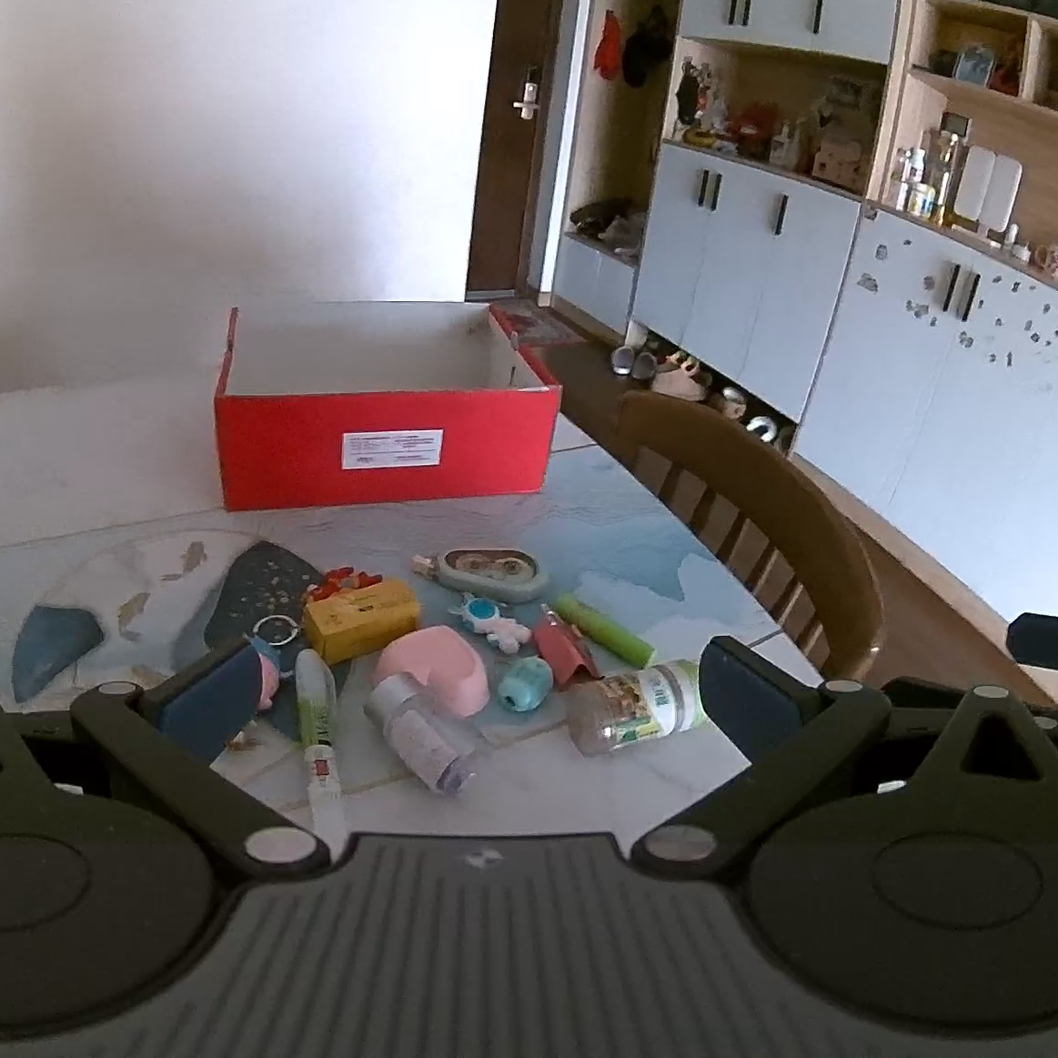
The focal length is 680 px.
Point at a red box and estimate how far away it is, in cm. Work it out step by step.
Location: (339, 403)
Edges: (214, 408), (559, 389)
Apparent span = √((559 − 214)² + (408 − 389)²) = 346 px
True span ≈ 27.6 cm
Depth = focal length × true span ÷ apparent span = 680 × 27.6 ÷ 346 = 54.2 cm
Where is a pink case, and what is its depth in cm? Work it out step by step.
Location: (435, 657)
Edges: (387, 647), (487, 684)
Apparent span = √((487 − 387)² + (684 − 647)²) = 107 px
True span ≈ 6.6 cm
Depth = focal length × true span ÷ apparent span = 680 × 6.6 ÷ 107 = 41.9 cm
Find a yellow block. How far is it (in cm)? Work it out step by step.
Location: (349, 624)
Edges: (307, 637), (418, 603)
Apparent span = √((418 − 307)² + (637 − 603)²) = 116 px
True span ≈ 7.6 cm
Depth = focal length × true span ÷ apparent span = 680 × 7.6 ÷ 116 = 44.6 cm
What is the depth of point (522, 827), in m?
0.340
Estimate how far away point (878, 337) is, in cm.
179.7
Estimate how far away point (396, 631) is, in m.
0.440
